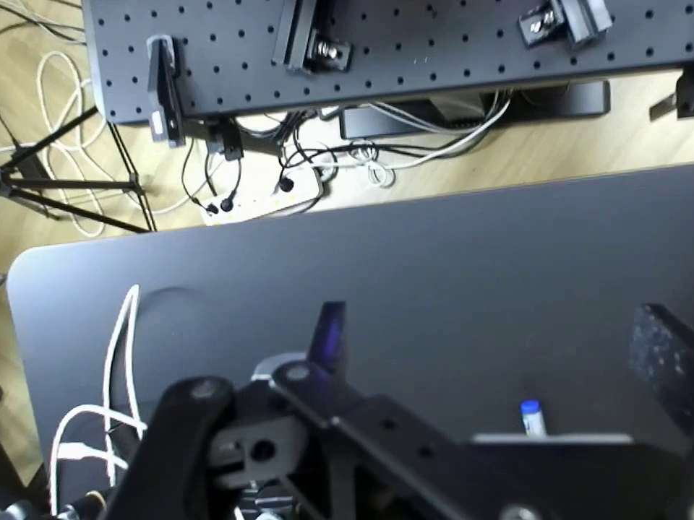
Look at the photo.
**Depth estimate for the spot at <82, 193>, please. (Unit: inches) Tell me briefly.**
Somewhere near 61.1in.

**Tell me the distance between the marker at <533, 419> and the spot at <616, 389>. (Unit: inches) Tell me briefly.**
It comes to 3.2in.

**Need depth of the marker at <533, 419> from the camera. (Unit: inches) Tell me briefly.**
Somewhere near 18.8in.

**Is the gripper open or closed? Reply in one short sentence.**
The gripper is open.

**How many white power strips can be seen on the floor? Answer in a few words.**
One power strip.

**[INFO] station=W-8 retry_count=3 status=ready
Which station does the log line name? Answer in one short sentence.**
The log line names station W-8.

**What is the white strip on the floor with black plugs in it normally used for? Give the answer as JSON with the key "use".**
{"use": "supplying mains power to several plugged-in devices"}

